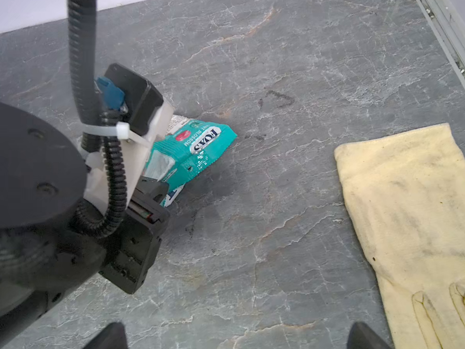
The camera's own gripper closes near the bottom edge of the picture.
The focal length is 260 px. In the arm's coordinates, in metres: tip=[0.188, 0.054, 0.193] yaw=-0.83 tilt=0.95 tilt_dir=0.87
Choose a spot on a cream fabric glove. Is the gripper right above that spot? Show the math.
Cream fabric glove: at (463, 297)
Where the gripper would land: (267, 333)
Error right in the image ≈ 0.177 m
Error up in the image ≈ 0.025 m
Image right, in the arm's axes = (cos(yaw), sin(yaw)) = (cos(-0.83), sin(-0.83)) = (0.675, -0.738)
Image up, in the arm's axes = (-sin(yaw), cos(yaw)) = (0.738, 0.675)
Move = error right × image right + error up × image up = 0.177 × (0.675, -0.738) + 0.025 × (0.738, 0.675) = (0.138, -0.114) m
New position = tip + move = (0.188, 0.054) + (0.138, -0.114) = (0.326, -0.060) m
Distance to move = √(0.138² + (-0.114)²) = 0.179 m
Lined up (within 0.02 m)? 0.179 ≥ 0.02, so no
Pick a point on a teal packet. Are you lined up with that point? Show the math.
Teal packet: at (197, 142)
Where the gripper would land: (267, 333)
Error right in the image ≈ -0.063 m
Error up in the image ≈ 0.181 m
Image right, in the arm's axes = (cos(yaw), sin(yaw)) = (cos(-0.83), sin(-0.83)) = (0.675, -0.738)
Image up, in the arm's axes = (-sin(yaw), cos(yaw)) = (0.738, 0.675)
Move = error right × image right + error up × image up = -0.063 × (0.675, -0.738) + 0.181 × (0.738, 0.675) = (0.091, 0.169) m
New position = tip + move = (0.188, 0.054) + (0.091, 0.169) = (0.279, 0.223) m
Distance to move = √(0.091² + 0.169²) = 0.192 m
Lined up (within 0.02 m)? 0.192 ≥ 0.02, so no
